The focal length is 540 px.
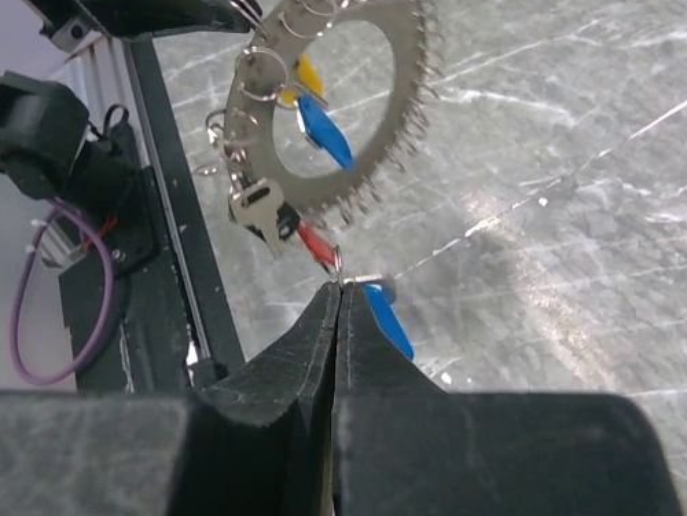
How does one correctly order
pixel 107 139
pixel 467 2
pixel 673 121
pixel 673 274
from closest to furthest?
pixel 673 274
pixel 673 121
pixel 467 2
pixel 107 139

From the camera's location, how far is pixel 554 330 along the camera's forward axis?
344 mm

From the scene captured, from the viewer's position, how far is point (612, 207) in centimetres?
36.0

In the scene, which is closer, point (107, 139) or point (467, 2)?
point (467, 2)

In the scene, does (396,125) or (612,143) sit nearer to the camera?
(396,125)

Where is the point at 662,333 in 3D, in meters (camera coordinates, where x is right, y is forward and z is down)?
(0.191, 0.318, 0.045)

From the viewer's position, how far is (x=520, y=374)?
342 mm

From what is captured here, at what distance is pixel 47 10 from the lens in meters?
0.237

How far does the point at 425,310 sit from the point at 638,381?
0.459 feet

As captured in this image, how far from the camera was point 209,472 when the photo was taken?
0.125 feet

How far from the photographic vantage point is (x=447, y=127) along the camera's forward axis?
1.447ft

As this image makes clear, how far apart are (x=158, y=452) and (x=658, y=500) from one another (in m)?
0.029

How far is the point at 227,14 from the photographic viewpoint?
0.209 metres

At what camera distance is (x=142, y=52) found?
0.676m

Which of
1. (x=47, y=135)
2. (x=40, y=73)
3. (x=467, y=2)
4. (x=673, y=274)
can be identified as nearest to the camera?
(x=673, y=274)

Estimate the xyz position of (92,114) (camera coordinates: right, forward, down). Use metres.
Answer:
(-0.305, 0.656, -0.174)

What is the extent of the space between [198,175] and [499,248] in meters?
0.309

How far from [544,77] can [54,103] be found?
16.06 inches

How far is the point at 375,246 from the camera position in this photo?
42.2 cm

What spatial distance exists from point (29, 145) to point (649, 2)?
0.511 m

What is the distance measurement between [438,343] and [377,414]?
1.139ft

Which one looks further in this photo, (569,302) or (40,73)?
(40,73)

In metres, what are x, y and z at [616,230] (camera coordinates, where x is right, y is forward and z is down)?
(0.182, 0.353, -0.018)
